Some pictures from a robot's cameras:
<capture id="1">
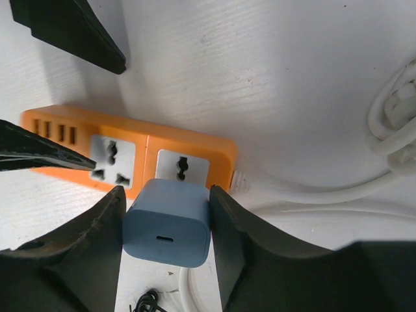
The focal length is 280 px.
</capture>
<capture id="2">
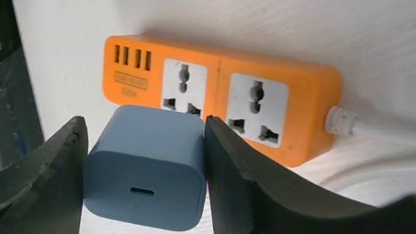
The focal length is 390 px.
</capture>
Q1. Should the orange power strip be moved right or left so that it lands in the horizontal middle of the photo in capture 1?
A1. Right

